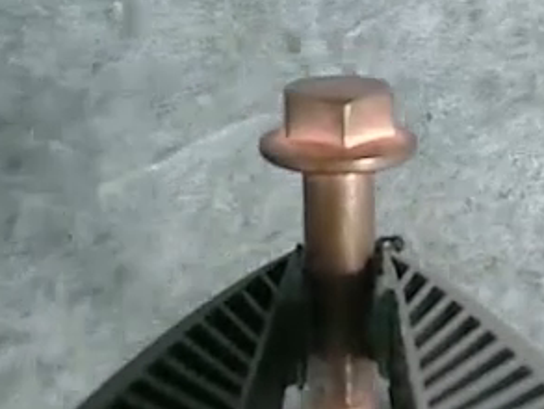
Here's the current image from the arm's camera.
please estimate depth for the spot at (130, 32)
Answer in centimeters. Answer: About 21.3 cm.
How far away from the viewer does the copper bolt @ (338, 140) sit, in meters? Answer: Close to 0.118 m.
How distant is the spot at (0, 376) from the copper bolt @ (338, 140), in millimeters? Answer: About 115 mm.
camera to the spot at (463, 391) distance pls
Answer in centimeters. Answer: The camera is 9.0 cm from the spot at (463, 391).
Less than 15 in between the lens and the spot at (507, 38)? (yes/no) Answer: yes
